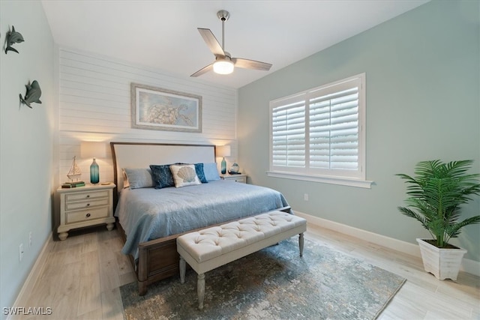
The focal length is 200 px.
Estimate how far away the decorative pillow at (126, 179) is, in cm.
327.4
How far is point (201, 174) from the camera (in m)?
3.579
